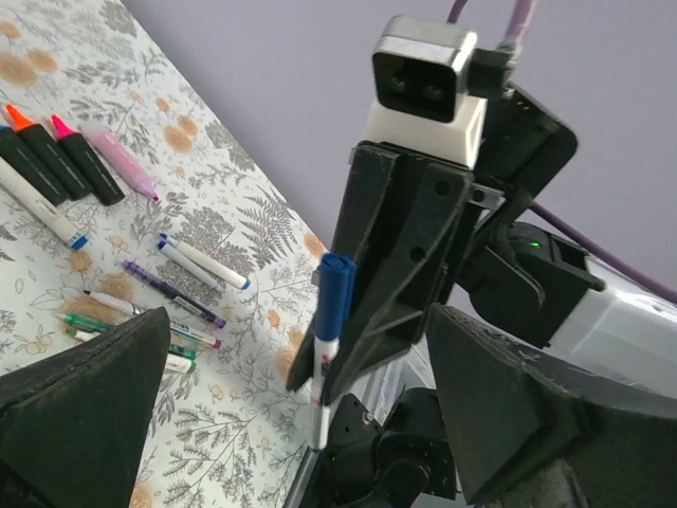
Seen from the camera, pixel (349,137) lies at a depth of 25.0 inches.
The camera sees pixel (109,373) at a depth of 3.9 inches.
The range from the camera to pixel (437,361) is 5.4 inches.
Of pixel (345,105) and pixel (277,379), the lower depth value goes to pixel (277,379).
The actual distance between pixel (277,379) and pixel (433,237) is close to 12.4 inches.
